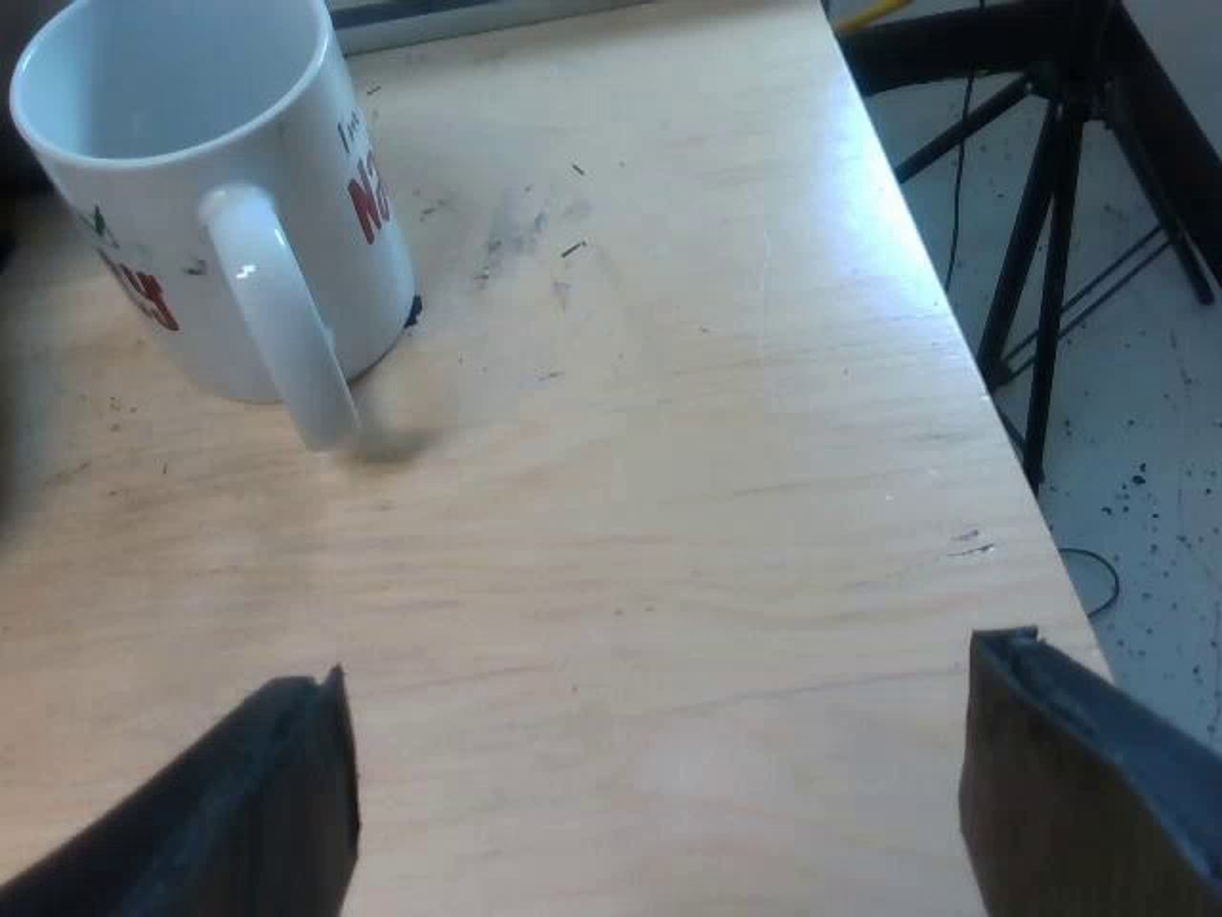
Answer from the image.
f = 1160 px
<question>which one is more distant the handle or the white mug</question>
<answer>The white mug.</answer>
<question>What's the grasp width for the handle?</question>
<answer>1.7cm.</answer>
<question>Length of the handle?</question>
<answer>7.0cm.</answer>
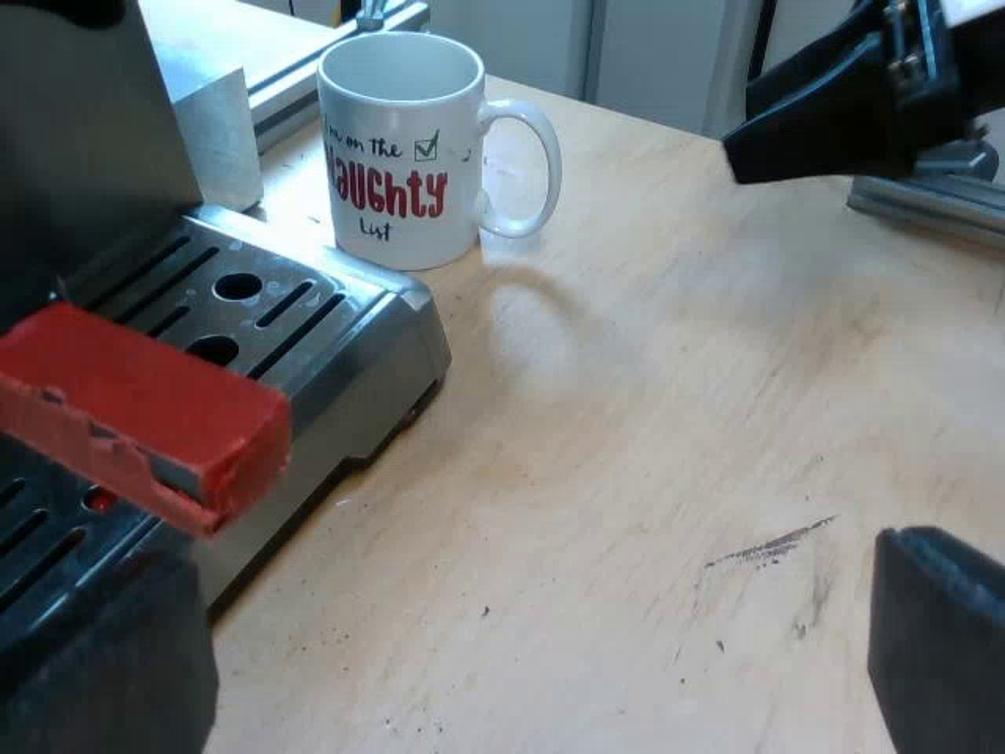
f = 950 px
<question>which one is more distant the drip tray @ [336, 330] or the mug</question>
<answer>The mug.</answer>
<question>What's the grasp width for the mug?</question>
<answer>11.5cm.</answer>
